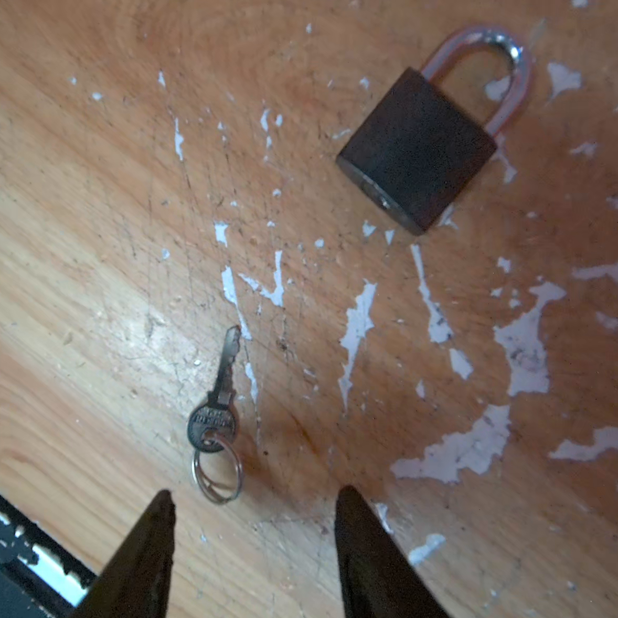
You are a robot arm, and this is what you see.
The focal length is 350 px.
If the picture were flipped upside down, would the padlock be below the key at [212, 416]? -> Yes.
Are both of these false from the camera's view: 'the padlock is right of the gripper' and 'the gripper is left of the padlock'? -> No.
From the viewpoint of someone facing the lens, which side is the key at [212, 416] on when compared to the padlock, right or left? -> Right.
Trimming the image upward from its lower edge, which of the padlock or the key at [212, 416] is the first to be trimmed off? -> The key.
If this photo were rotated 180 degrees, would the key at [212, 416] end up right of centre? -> Yes.
